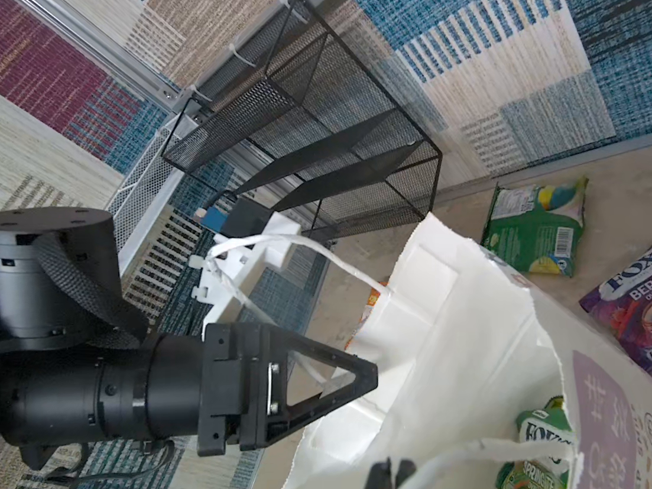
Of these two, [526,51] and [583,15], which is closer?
[583,15]

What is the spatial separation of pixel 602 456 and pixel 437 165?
0.519 meters

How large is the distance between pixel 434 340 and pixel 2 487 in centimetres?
66.5

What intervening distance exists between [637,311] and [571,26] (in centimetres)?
31.6

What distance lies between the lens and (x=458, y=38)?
0.508 metres

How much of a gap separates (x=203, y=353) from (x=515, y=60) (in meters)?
0.498

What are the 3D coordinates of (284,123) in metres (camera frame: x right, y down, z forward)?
(-0.068, -0.203, 0.753)

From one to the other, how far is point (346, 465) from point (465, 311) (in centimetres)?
14.0

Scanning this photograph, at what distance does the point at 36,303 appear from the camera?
0.732 ft

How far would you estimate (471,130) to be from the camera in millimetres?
614

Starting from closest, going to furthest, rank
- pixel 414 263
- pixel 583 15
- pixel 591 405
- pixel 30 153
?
pixel 591 405 < pixel 414 263 < pixel 583 15 < pixel 30 153

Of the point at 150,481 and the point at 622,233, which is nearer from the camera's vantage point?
the point at 622,233

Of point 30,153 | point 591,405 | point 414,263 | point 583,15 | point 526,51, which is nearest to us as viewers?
point 591,405

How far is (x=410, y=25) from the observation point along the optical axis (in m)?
0.522

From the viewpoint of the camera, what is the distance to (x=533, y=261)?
48.4 centimetres

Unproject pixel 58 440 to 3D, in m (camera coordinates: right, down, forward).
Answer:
(-0.144, 0.102, 0.243)

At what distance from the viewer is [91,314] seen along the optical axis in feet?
0.772

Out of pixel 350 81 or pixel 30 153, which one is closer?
pixel 350 81

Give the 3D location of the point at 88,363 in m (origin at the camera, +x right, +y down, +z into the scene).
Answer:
(-0.128, 0.063, 0.244)

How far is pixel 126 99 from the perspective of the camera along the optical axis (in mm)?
784

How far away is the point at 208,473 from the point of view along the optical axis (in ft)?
2.543

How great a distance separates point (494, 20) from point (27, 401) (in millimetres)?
546

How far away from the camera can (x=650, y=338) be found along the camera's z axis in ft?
1.088
